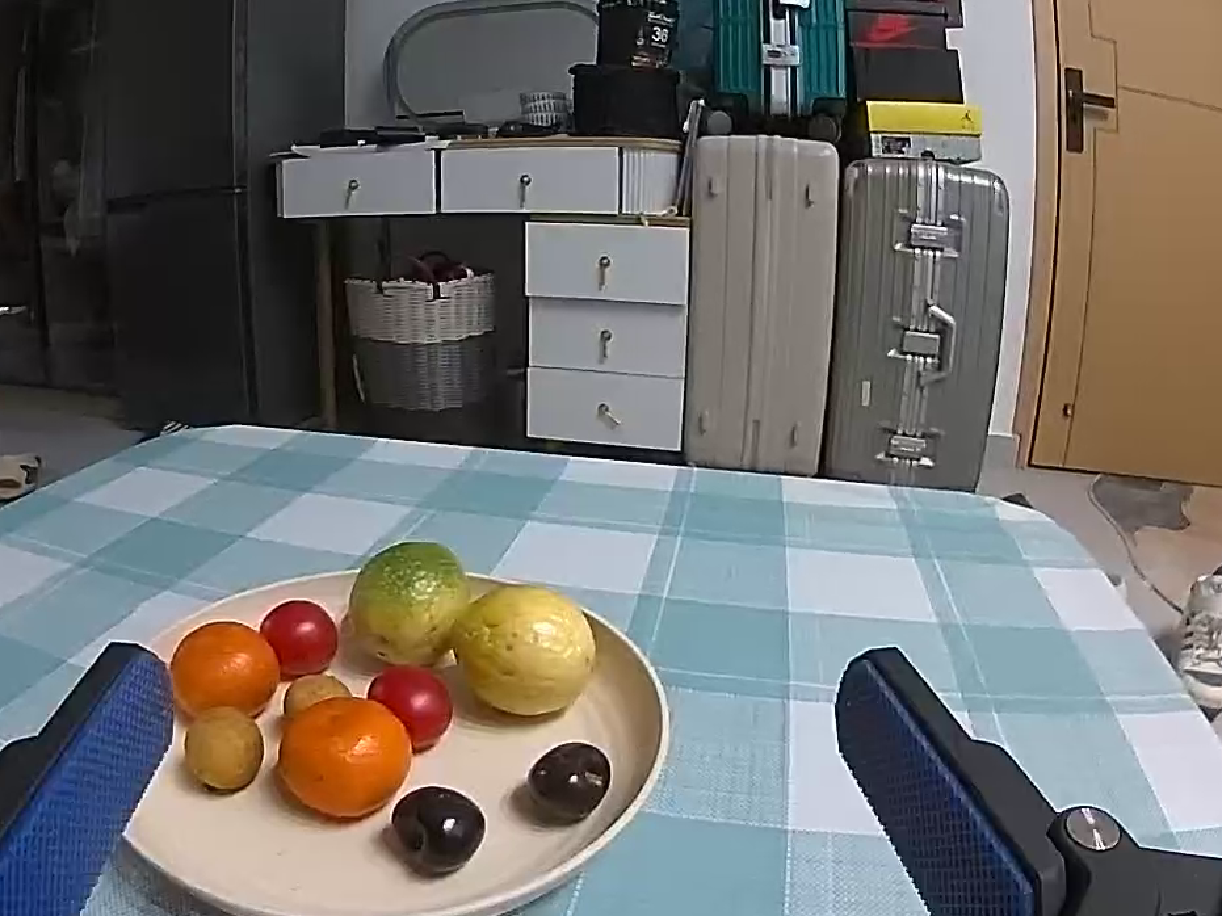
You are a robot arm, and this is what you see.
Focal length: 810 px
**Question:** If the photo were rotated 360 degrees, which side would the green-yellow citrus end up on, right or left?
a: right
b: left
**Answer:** b

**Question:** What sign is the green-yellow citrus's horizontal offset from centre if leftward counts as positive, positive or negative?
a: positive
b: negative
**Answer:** a

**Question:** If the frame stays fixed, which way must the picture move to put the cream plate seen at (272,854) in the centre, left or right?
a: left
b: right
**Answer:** b

